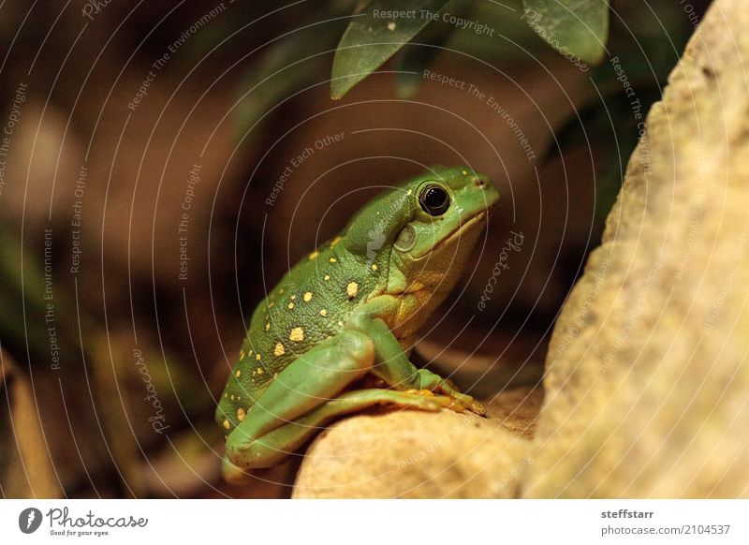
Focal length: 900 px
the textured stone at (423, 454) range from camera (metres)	0.22
